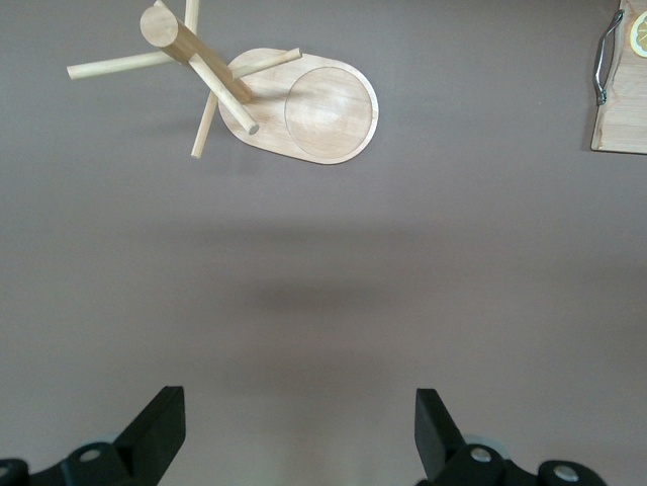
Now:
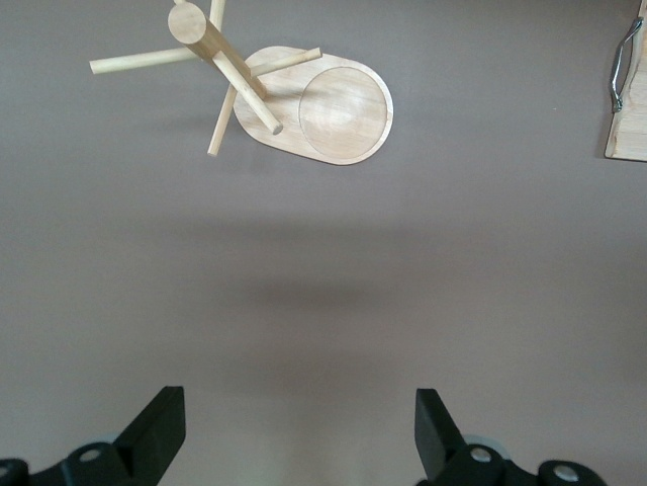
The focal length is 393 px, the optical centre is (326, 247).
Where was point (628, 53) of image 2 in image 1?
[610, 45]
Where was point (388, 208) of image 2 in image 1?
[377, 206]
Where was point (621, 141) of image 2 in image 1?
[606, 133]
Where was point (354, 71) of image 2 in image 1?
[338, 71]
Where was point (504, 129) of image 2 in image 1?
[490, 124]
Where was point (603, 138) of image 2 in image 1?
[588, 131]
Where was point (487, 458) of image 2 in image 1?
on the gripper
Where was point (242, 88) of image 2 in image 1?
[217, 90]
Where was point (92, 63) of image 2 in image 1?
[69, 68]
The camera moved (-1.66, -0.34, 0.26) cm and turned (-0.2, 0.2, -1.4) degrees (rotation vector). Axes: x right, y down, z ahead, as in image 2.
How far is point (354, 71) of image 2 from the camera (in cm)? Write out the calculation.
In image 1: (338, 71)
Lens distortion: small
With the camera's turn undone = (338, 71) rotated by (0.2, -0.2, 1.4) degrees = (341, 70)
Shift in x = 341 - 354 = -13 px
Pixels from centre = 341 - 326 = 15 px
Depth = (focal length · move right - pixels from centre · move ahead) / shift = (393 · (-1.66) - 15 · 0.26) / (-13) = (-652.38 - 3.9) / (-13) = -656.28 / (-13) = 50.5 cm
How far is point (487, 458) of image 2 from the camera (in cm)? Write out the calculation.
In image 1: it moves with the camera, so can't triangulate
Depth ≈ 10.1 cm
